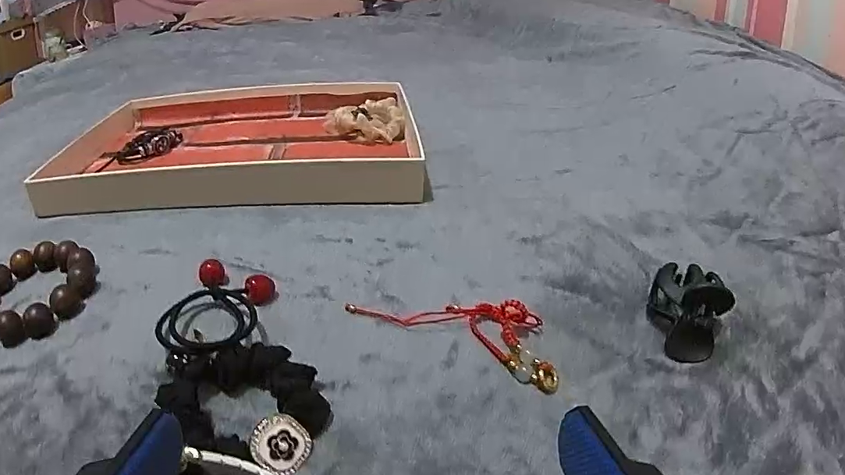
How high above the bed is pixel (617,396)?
0.0 inches
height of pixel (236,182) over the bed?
0.7 inches
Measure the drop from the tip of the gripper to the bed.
2.2 inches
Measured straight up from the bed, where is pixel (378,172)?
0.9 inches
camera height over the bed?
6.4 inches
